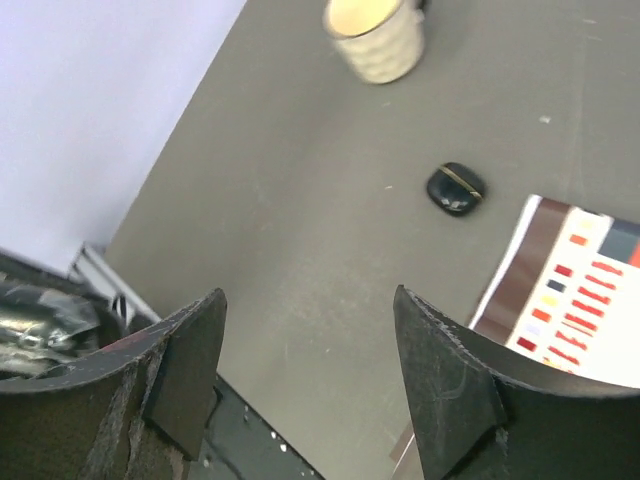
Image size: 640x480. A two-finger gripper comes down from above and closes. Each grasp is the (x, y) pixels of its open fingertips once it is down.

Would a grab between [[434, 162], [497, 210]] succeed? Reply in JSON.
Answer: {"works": true}

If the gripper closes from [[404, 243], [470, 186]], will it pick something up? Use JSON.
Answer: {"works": false, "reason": "finger_hits_object"}

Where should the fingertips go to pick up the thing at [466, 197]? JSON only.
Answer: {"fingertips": [[433, 218], [480, 167]]}

